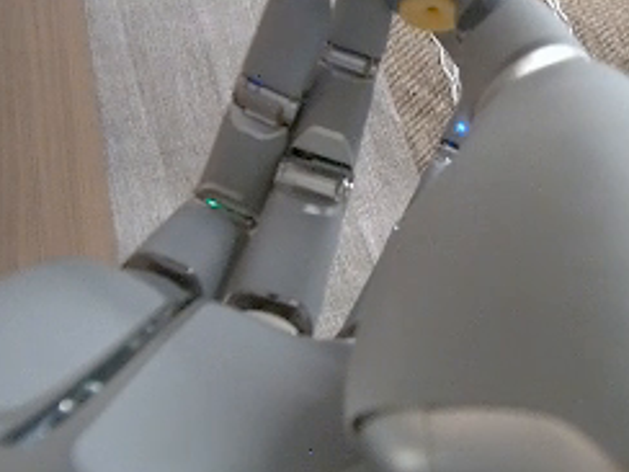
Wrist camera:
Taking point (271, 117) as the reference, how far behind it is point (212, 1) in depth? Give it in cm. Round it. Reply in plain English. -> Estimated 38 centimeters.
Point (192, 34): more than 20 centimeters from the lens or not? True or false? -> True
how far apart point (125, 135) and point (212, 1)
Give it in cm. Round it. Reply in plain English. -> It comes to 13 centimeters.
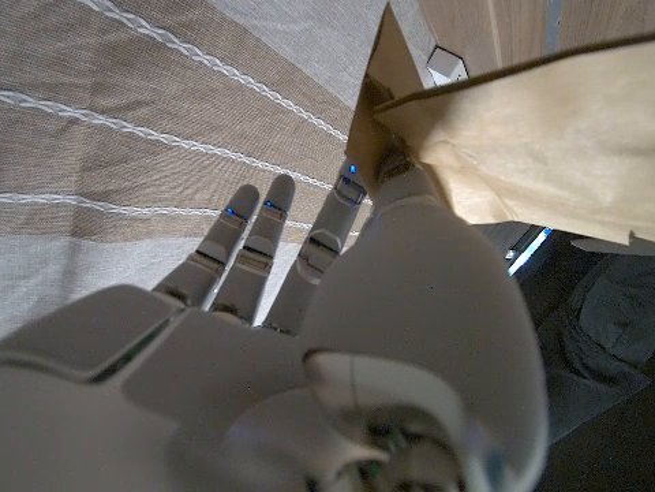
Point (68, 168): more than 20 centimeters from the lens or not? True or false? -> True
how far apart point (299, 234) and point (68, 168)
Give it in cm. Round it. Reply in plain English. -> It comes to 44 centimeters.
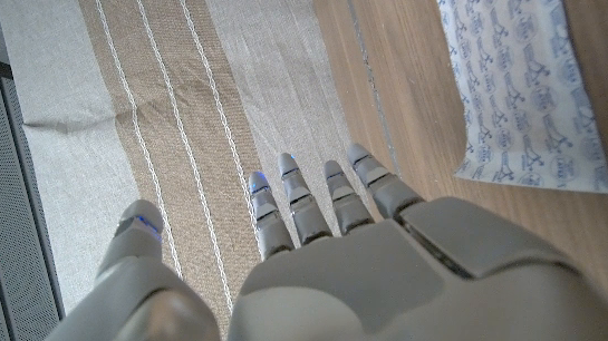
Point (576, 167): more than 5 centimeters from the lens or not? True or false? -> True
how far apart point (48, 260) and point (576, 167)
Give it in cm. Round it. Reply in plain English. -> It comes to 171 centimeters.
